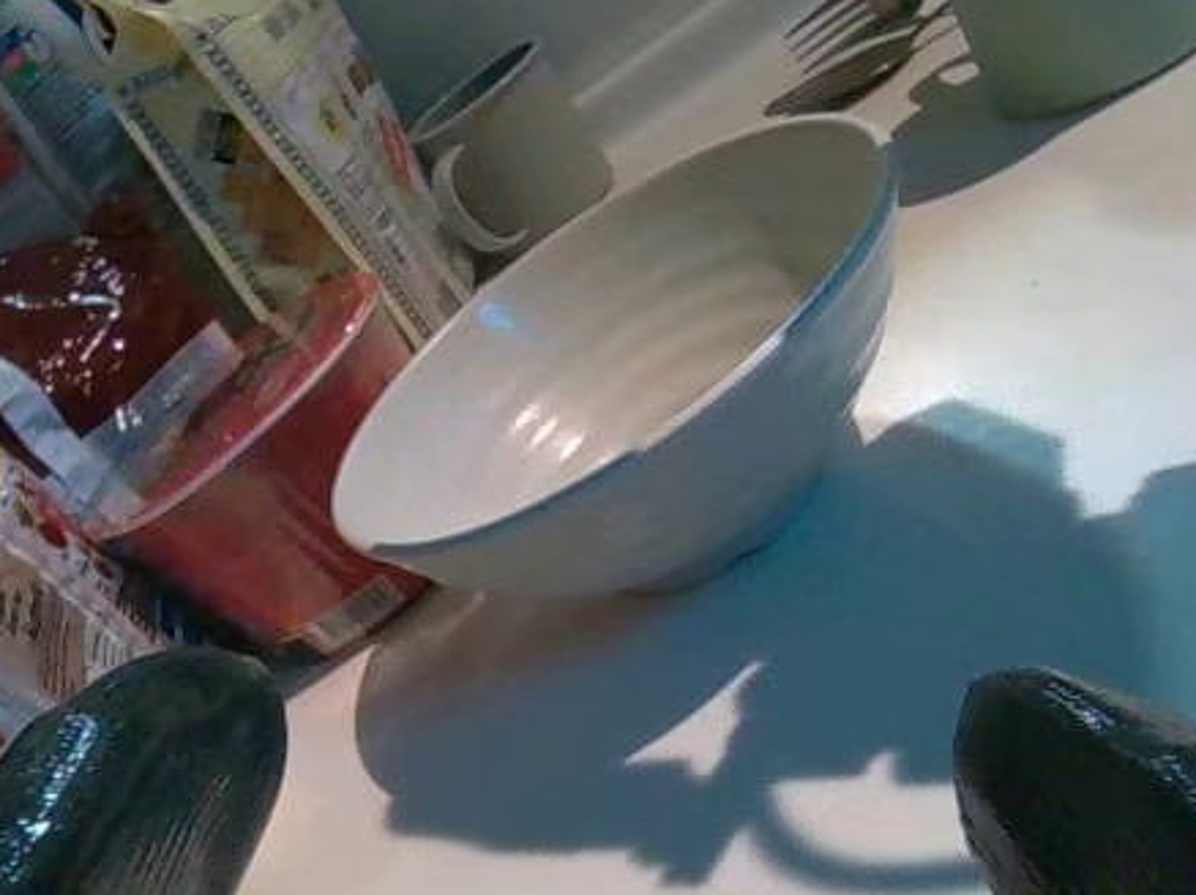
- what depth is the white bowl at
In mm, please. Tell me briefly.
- Estimated at 344 mm.
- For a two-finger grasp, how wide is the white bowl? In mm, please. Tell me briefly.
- Approximately 129 mm.
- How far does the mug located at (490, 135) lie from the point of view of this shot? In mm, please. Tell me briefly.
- About 554 mm.
